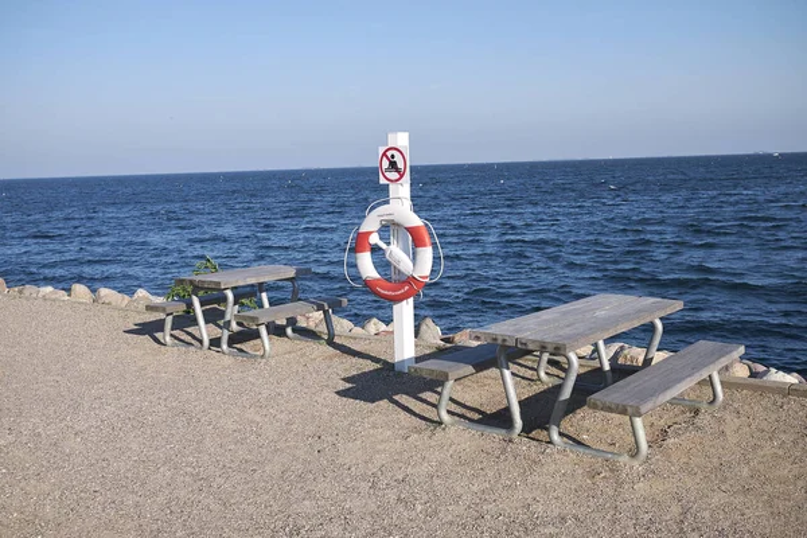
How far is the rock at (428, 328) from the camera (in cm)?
859.8
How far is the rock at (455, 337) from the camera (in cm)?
902.3
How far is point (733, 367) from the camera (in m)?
7.13
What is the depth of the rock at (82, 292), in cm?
1192.2
